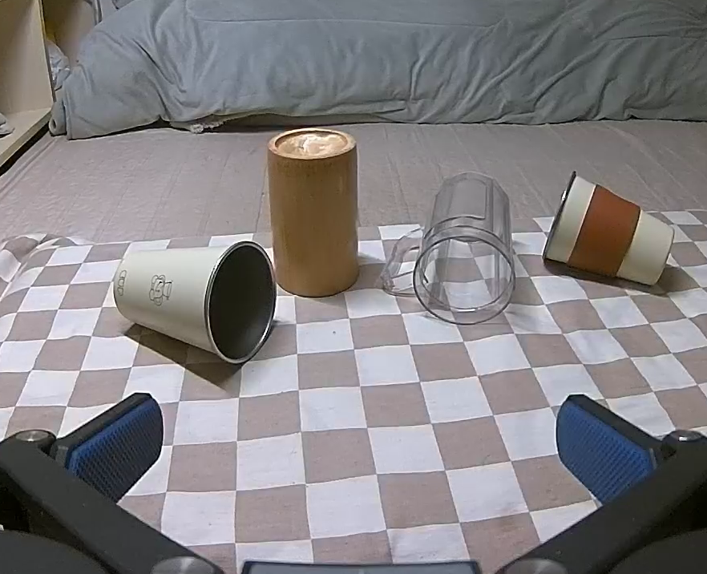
Give the pixel coordinates of a checkered cloth. Write "N/A" for anything that's not in the picture.
Answer: x=361, y=396
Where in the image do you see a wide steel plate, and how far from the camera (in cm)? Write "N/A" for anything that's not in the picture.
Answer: N/A
